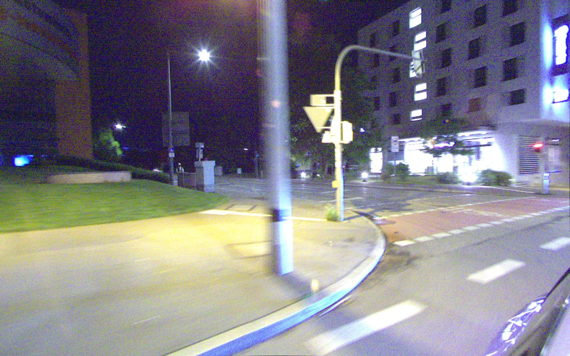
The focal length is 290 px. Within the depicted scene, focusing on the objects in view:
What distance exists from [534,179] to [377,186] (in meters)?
14.7

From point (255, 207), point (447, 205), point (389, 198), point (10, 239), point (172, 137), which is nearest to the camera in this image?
point (10, 239)

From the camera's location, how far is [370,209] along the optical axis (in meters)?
11.2

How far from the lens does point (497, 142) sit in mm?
27627

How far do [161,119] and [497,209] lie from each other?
847 inches

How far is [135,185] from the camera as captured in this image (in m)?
11.3

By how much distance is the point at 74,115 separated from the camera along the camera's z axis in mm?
34242

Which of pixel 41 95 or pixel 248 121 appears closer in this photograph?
pixel 41 95

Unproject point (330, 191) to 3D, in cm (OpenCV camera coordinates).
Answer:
(312, 104, 1851)

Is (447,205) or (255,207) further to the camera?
(447,205)

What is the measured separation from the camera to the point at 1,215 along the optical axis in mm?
7047

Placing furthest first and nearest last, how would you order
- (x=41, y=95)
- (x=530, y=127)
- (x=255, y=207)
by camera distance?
1. (x=41, y=95)
2. (x=530, y=127)
3. (x=255, y=207)

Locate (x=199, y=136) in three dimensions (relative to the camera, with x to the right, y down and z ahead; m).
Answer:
(-17.66, -8.03, 63.80)

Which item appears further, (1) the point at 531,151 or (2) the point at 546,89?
(1) the point at 531,151

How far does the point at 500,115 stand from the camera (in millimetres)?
27338

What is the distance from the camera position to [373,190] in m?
19.0

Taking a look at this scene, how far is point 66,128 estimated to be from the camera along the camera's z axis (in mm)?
33767

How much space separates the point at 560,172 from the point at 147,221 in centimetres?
4049

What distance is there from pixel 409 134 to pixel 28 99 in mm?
51847

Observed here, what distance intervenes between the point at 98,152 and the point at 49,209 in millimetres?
43514

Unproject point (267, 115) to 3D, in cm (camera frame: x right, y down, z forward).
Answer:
(-19, -80, 412)

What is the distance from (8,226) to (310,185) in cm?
1990

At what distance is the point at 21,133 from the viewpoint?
42096mm
